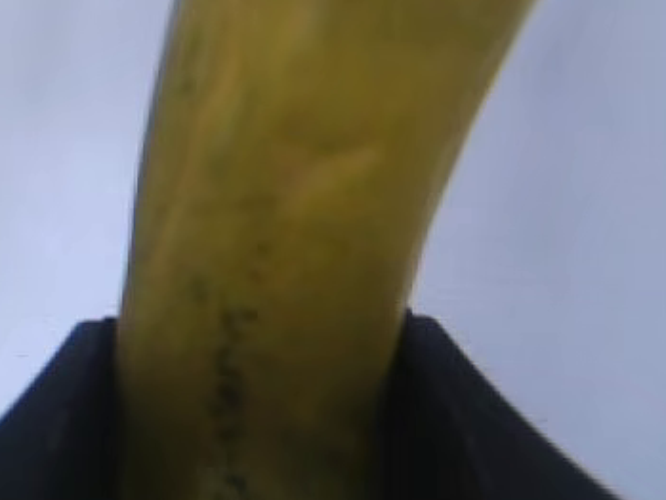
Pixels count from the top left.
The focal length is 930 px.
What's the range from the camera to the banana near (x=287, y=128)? The depth is 8.5 cm.
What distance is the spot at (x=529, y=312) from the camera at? It's roughly 29.1 cm from the lens.
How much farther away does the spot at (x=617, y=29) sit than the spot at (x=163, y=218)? It's 18.4 cm deeper.
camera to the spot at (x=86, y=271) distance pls The spot at (x=86, y=271) sits about 27.4 cm away.
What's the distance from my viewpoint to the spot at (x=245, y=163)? Approximately 8.7 cm.
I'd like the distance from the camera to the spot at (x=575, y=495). About 8.3 cm.
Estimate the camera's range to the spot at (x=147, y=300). That's 9.7 cm.
